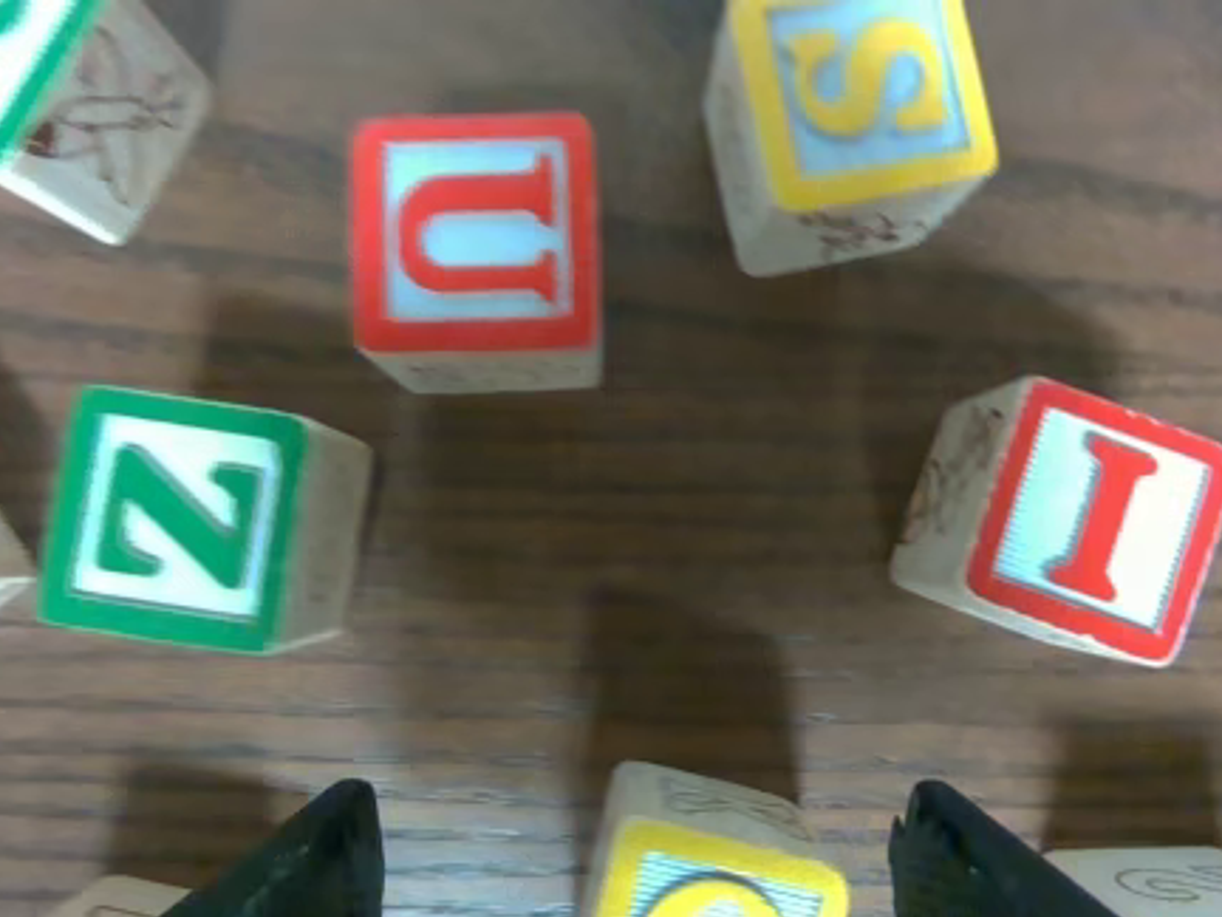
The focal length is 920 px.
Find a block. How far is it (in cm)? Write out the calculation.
Location: (470, 188)
Opposite edges: (352, 256), (598, 251)
Apparent size = √((598 - 352)² + (256 - 251)²) = 246 px
Actual size ≈ 3.0 cm
Depth = focal length × actual size / apparent size = 920 × 3.0 / 246 = 11.2 cm
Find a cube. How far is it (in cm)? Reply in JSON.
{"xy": [717, 887], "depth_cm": 11.2}
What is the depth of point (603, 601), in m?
0.143
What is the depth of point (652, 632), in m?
0.143
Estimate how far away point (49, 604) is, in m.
0.110
